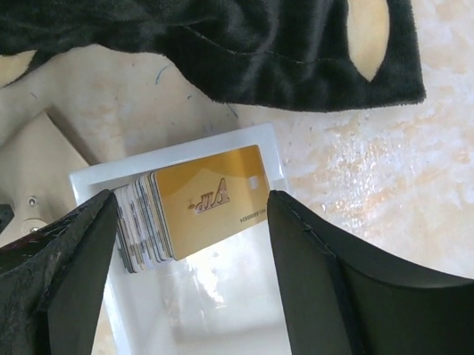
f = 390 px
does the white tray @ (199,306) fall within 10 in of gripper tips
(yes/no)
yes
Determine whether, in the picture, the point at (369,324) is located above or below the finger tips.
below
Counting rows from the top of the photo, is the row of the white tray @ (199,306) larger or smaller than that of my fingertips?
larger
